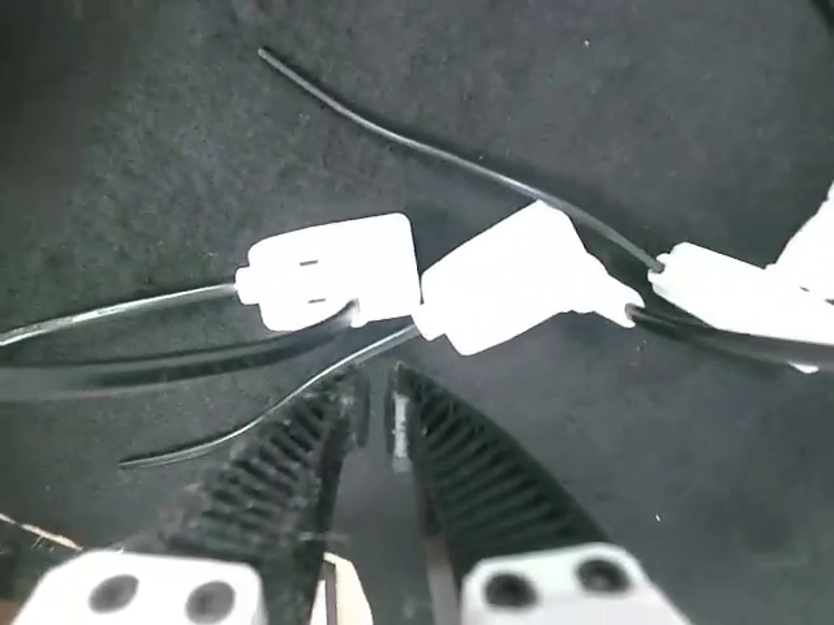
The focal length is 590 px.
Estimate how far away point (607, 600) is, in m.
0.072
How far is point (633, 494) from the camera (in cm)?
23.1
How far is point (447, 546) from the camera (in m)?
0.084
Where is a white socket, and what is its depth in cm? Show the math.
Location: (332, 272)
Edge pixels: (237, 292), (416, 263)
Size in the image = sqrt((416 - 237)^2 + (292 - 263)^2) = 181 px
Physical size: about 5.6 cm
Distance = focal length * physical size / size in the image = 590 * 5.6 / 181 = 18.3 cm
